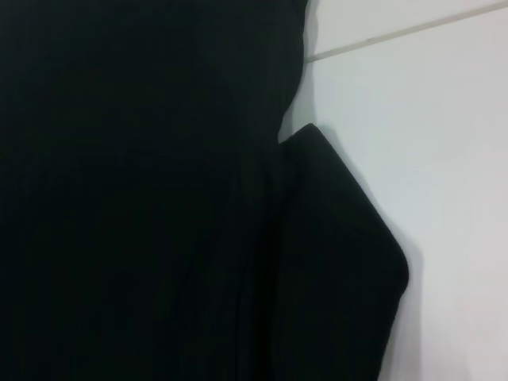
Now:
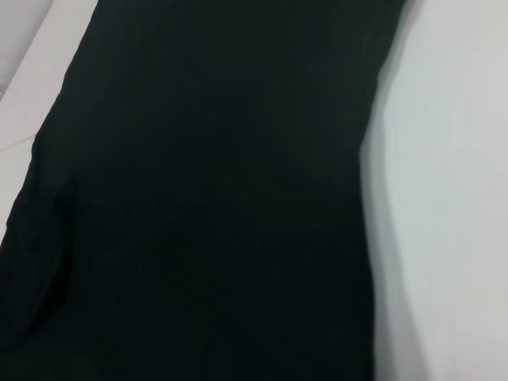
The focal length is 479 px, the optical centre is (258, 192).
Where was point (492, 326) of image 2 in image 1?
out of view
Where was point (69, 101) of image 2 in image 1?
out of view
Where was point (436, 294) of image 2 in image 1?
out of view
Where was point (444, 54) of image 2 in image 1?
[362, 176]
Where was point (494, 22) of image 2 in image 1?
[412, 150]
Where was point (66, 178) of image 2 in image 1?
out of view
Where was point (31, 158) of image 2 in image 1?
out of view
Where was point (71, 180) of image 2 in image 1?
out of view
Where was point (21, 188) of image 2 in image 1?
out of view
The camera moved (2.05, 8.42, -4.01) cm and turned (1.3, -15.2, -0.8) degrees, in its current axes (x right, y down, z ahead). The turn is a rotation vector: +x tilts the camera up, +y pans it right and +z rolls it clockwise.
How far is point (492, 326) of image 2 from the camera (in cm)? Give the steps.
Match in image 1: out of view, so can't triangulate
Depth by eye ~ 21.4 cm
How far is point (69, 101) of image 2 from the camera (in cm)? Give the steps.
Match in image 1: out of view, so can't triangulate
Depth by eye ~ 66.4 cm
